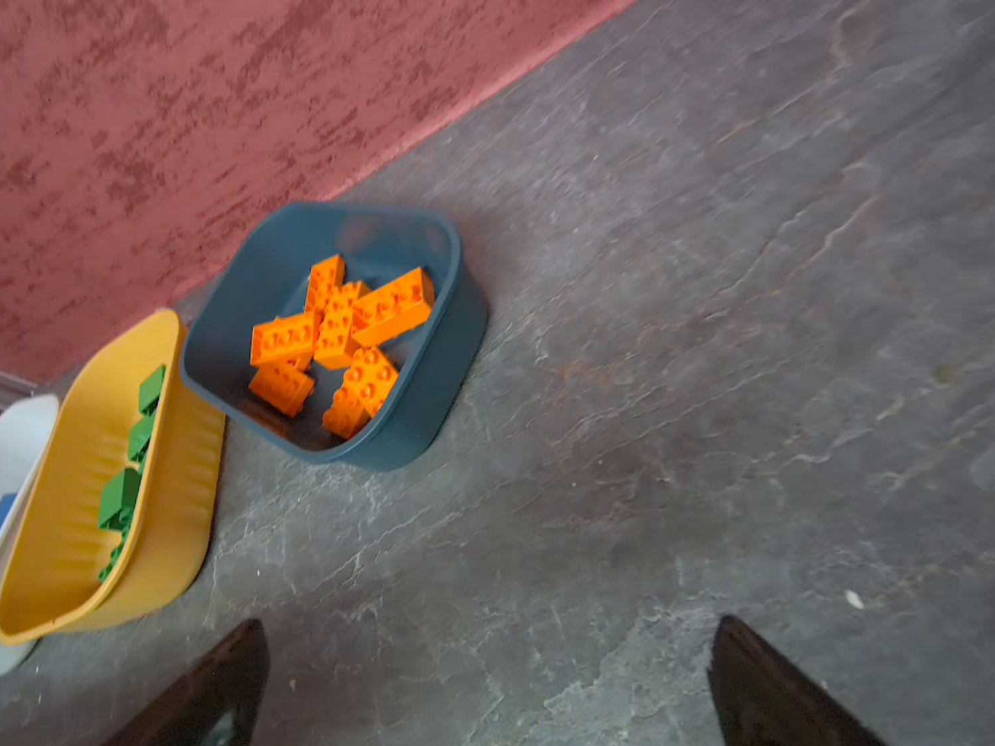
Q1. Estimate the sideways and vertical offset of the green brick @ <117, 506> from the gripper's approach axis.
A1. left: 298mm, then down: 161mm

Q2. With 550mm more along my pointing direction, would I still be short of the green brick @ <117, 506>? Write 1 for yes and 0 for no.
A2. 0

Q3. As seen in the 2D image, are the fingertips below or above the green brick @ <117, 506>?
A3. below

